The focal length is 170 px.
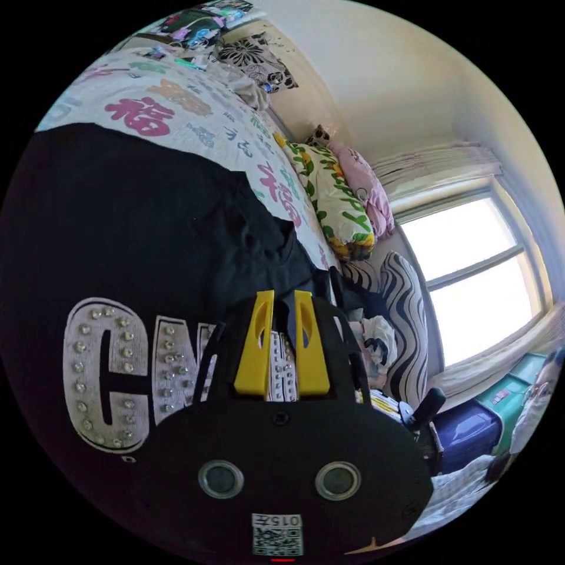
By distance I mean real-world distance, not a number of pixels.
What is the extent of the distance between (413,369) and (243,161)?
2.956 feet

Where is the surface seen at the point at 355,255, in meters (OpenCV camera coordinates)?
(0.484, -0.220, 1.068)

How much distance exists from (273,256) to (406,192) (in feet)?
5.47

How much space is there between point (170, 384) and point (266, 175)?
491 millimetres

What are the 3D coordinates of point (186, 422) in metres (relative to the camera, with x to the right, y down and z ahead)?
(-0.035, 0.048, 0.041)

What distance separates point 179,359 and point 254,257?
0.16 meters

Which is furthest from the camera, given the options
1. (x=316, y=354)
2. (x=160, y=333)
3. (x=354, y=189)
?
(x=354, y=189)

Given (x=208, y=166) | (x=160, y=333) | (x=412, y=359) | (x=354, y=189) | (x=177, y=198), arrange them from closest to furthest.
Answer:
(x=160, y=333), (x=177, y=198), (x=208, y=166), (x=412, y=359), (x=354, y=189)

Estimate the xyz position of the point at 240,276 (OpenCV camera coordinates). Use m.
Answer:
(-0.054, -0.013, 0.194)

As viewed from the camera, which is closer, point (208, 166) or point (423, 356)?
point (208, 166)

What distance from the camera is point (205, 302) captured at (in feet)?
0.48

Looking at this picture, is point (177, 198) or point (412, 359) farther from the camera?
point (412, 359)

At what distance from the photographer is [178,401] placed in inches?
3.80

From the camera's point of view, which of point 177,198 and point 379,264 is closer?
point 177,198

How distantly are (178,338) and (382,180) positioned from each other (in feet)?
6.23

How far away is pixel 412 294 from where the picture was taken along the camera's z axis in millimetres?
707

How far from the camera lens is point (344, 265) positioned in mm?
1008

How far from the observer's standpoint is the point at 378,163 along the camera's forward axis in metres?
1.27

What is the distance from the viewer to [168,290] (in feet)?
0.39

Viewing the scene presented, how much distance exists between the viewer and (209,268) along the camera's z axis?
15.9cm

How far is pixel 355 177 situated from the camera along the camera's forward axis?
0.89 m

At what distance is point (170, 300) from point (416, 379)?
2.701 feet

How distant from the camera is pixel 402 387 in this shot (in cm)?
47.9
